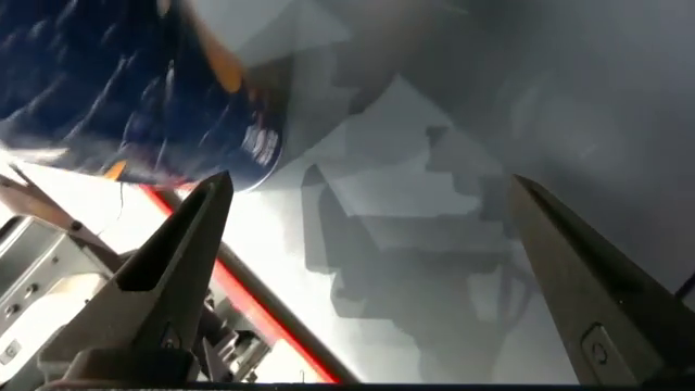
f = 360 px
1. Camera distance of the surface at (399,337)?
192 millimeters
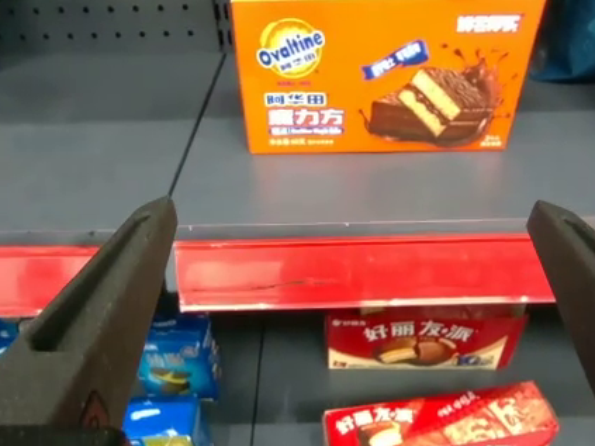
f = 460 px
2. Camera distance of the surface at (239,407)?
640 millimeters
